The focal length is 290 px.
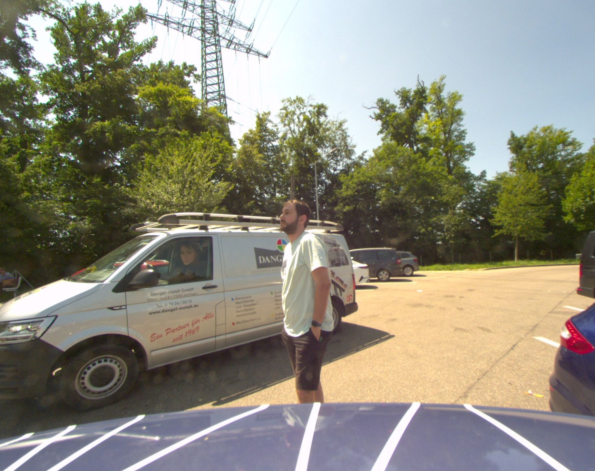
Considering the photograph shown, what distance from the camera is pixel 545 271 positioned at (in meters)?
17.7

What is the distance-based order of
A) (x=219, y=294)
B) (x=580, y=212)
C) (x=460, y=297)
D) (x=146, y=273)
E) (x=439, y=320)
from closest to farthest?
(x=146, y=273) → (x=219, y=294) → (x=439, y=320) → (x=460, y=297) → (x=580, y=212)

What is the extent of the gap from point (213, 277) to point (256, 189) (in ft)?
73.0

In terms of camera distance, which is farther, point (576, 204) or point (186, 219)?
point (576, 204)

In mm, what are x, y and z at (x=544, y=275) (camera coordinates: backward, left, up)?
(-15668, -14122, -2258)

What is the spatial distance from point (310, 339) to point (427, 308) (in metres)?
7.27

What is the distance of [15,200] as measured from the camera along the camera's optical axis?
527 inches

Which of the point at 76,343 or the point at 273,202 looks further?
the point at 273,202

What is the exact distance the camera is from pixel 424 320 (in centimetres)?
664

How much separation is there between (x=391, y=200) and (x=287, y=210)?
968 centimetres

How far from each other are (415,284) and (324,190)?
59.6 ft

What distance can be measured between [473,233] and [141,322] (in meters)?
38.1

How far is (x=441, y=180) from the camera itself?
31.2 meters

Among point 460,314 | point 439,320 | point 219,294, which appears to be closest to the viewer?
point 219,294

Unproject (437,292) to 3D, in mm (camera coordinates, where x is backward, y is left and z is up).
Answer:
(-10859, -5436, -2203)

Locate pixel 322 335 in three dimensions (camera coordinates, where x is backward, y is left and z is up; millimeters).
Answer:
(-1965, -178, -687)

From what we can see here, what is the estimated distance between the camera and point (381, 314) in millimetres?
7447

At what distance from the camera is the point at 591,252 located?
20.8ft

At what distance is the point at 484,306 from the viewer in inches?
307

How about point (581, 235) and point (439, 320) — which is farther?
point (581, 235)

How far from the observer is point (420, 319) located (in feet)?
22.1

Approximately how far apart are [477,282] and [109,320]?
49.7ft

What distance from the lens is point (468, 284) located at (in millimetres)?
12901
